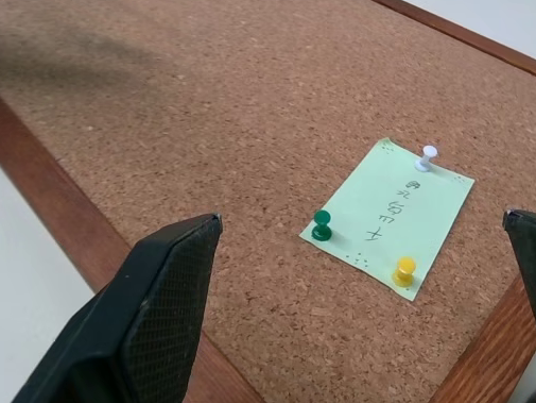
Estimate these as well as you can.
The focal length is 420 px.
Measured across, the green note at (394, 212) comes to 5 cm.
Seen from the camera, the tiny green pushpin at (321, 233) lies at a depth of 17 cm.
